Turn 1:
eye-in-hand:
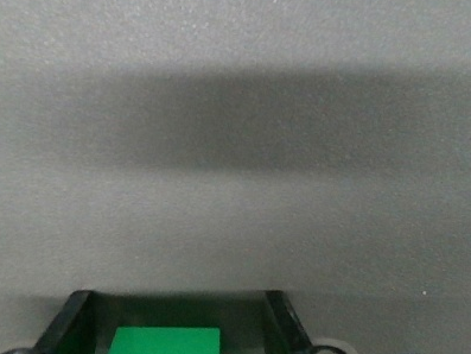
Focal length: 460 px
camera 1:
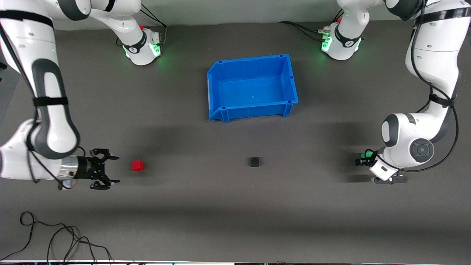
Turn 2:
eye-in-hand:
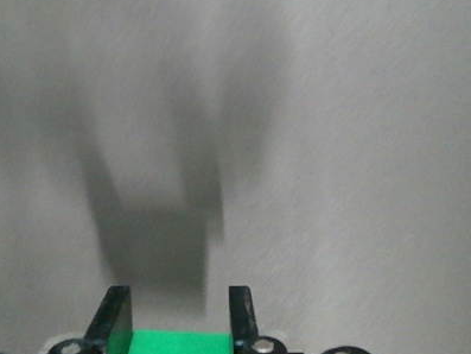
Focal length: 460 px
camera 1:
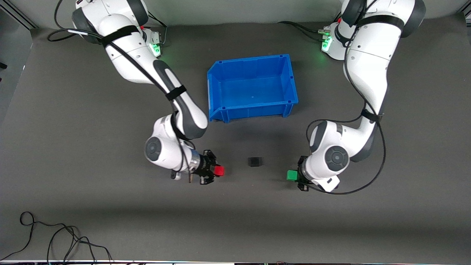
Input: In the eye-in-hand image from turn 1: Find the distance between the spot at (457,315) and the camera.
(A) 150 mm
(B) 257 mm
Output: A
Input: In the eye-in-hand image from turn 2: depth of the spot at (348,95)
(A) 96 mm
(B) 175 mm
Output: B
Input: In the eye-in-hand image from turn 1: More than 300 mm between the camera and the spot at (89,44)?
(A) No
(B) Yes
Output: A
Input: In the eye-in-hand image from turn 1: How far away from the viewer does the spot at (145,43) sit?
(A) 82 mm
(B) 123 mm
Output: B
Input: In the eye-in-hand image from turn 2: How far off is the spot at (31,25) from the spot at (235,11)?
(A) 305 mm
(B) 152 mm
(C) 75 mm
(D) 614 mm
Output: C
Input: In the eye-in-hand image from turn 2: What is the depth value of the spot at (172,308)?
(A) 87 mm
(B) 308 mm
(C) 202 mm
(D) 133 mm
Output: C
